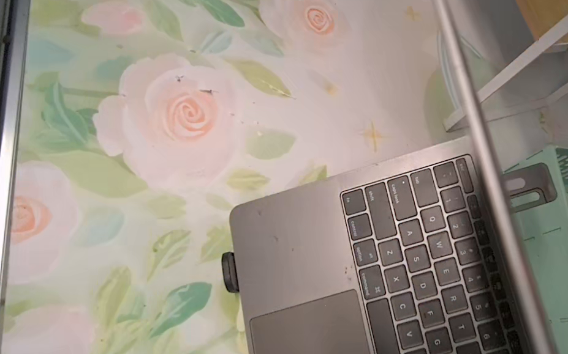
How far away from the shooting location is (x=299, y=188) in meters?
0.330

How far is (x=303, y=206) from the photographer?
327 mm

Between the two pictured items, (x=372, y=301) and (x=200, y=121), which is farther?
(x=200, y=121)

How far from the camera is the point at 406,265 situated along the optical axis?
29.0 centimetres

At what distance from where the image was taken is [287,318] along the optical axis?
0.311 m

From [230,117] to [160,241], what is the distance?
0.118 metres

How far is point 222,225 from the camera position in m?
0.367

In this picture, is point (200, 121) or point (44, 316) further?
point (200, 121)

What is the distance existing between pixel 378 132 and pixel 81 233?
0.276 m

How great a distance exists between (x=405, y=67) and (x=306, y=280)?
0.963 ft

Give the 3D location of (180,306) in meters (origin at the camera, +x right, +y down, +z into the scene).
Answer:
(-0.072, 0.091, 0.339)

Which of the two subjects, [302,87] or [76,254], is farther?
[302,87]

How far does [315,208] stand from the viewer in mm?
323

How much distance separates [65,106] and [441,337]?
1.074ft

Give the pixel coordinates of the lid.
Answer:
[482,150]

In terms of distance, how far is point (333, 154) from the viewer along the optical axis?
16.45 inches

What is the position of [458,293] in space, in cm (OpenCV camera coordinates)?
(12.3, 7.8, 27.2)

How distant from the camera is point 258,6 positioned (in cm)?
45.4
